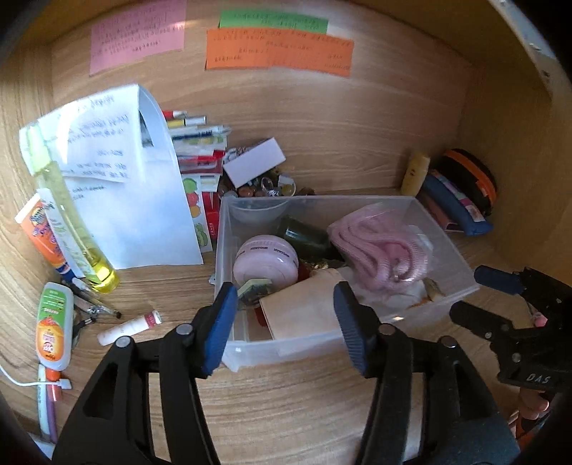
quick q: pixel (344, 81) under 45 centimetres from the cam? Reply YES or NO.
YES.
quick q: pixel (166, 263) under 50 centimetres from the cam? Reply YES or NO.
YES.
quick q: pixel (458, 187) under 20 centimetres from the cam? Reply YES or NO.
NO.
